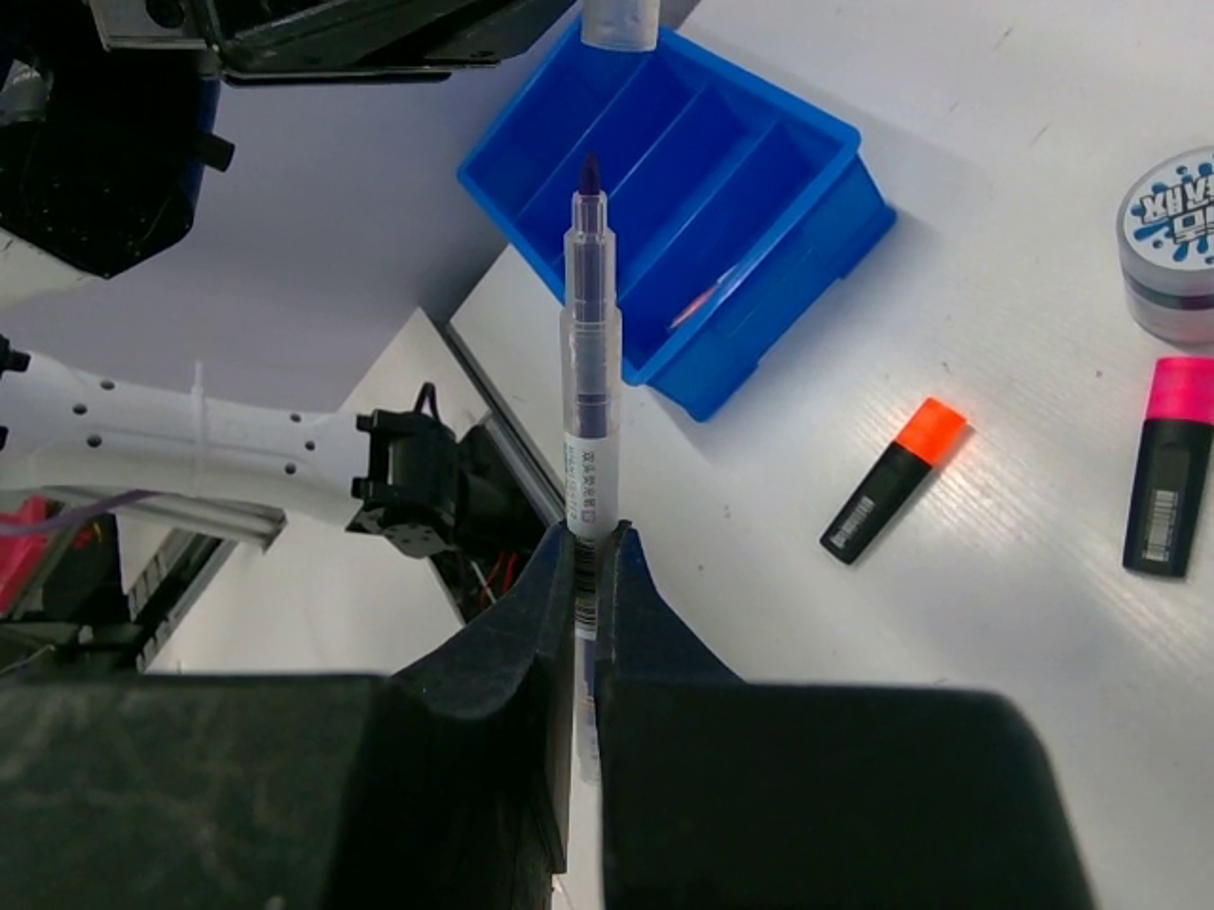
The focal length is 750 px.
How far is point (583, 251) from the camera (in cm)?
11.4
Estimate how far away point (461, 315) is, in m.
0.746
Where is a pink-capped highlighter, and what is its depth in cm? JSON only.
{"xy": [1178, 427], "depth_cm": 34.3}
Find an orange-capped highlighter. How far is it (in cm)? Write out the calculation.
Pixel: (934, 431)
Opposite edges: (835, 556), (951, 408)
Apparent size = sqrt((951 - 835)**2 + (556 - 408)**2) = 188 px
Physical size ~ 10.5 cm
Distance = focal length * physical size / apparent size = 750 * 10.5 / 188 = 41.9 cm
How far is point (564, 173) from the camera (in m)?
0.627
